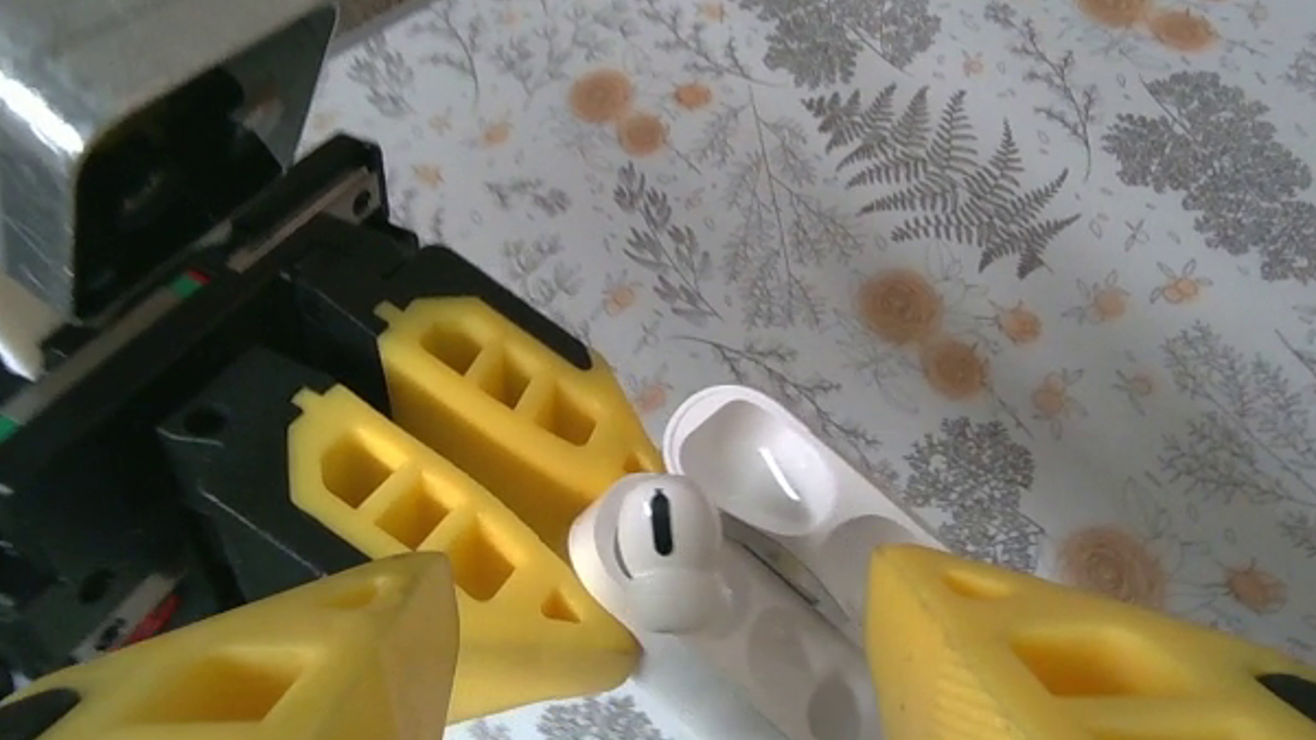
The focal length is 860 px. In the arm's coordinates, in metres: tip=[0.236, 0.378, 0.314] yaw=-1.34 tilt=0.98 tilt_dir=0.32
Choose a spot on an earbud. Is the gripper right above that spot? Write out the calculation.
Earbud: at (671, 524)
Where the gripper would land: (692, 632)
Offset right in the image ~ -0.002 m
Offset up in the image ~ 0.014 m
Image right, in the arm's axes = (cos(yaw), sin(yaw)) = (cos(-1.34), sin(-1.34)) = (0.229, -0.973)
Image up, in the arm's axes = (-sin(yaw), cos(yaw)) = (0.973, 0.229)
Move = offset right * image right + offset up * image up = -0.002 * (0.229, -0.973) + 0.014 * (0.973, 0.229) = (0.013, 0.005) m
Target = tip + move = (0.236, 0.378) + (0.013, 0.005) = (0.249, 0.383) m
Length of the move = sqrt(0.013**2 + 0.005**2) = 0.014 m
Lined up (within 0.02 m)? 0.014 < 0.02, so yes
